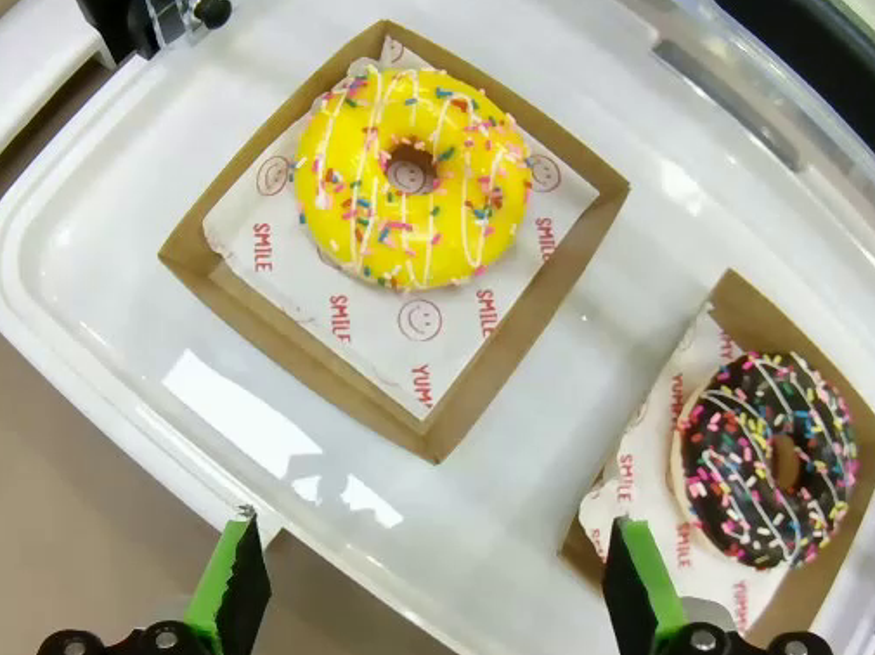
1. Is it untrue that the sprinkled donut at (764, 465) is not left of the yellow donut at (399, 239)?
no
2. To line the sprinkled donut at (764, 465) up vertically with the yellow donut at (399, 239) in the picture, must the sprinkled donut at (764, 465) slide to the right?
no
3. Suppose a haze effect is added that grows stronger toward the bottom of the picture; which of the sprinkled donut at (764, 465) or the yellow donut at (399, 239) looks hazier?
the sprinkled donut
